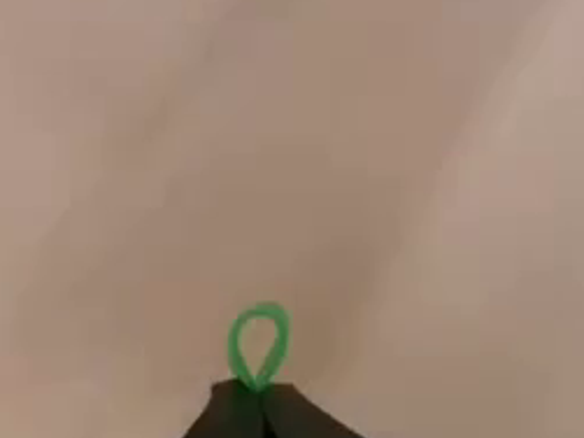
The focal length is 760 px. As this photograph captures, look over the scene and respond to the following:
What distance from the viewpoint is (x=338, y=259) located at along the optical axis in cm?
13.4

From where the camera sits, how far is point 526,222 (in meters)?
0.136

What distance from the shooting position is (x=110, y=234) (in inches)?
5.15

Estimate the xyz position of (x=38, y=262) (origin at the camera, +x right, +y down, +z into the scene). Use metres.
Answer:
(-0.045, 0.008, 0.130)

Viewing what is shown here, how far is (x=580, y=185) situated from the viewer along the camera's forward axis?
136 millimetres

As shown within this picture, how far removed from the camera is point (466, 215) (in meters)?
0.135

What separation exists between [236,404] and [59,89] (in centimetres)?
6.6

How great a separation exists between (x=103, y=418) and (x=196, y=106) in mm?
58

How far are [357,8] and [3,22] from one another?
0.060 m

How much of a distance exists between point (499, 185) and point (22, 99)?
8.3cm

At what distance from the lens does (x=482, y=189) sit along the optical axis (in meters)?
0.135

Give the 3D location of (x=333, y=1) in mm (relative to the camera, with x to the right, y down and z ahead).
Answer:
(6, -36, 132)

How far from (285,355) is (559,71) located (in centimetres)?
6.6

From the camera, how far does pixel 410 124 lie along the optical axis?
0.133 m

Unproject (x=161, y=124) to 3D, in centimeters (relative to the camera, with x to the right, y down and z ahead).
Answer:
(-2.3, -1.6, 13.1)

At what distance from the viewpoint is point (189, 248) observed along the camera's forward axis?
5.19 inches

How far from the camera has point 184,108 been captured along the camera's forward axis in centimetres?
13.1
